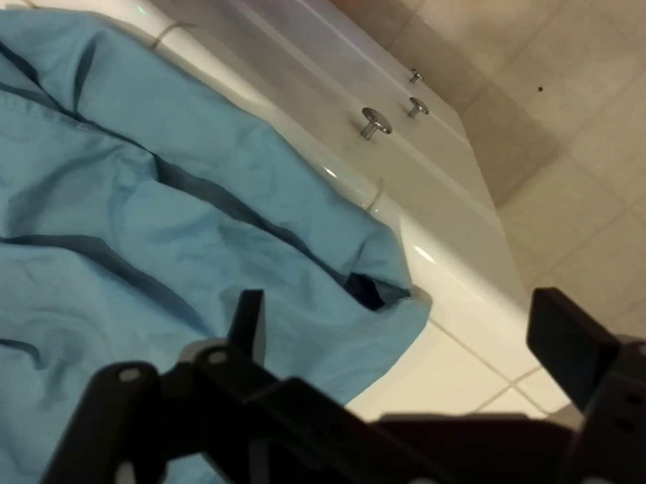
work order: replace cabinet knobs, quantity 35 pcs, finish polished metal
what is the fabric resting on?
it's on a white tiled countertop.
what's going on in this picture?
a black gripper is held over a rumpled blue cloth lying on a white tiled counter, with pale cabinet fronts and a tiled floor below.
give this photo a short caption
blue cloth on a tiled counter
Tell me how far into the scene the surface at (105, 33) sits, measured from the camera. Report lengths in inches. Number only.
10.4
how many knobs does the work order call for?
it calls for 35 pcs.
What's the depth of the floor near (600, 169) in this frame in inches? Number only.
47.4
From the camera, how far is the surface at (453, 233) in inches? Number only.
14.3
